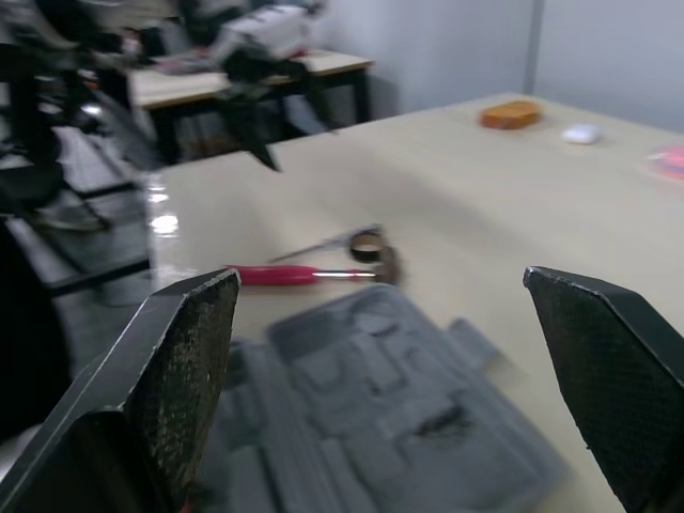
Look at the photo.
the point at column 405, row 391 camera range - 11.2 in
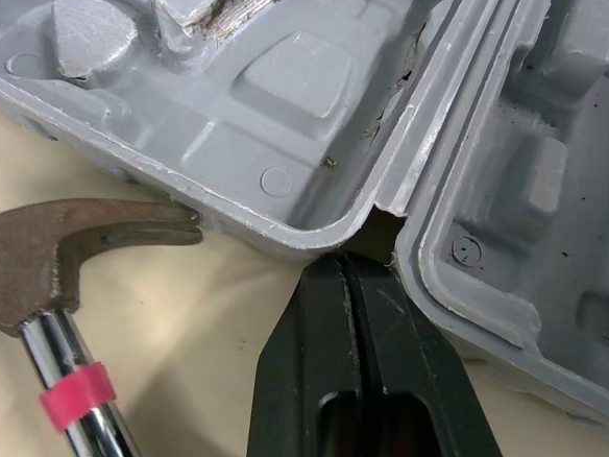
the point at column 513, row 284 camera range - 3.8 in
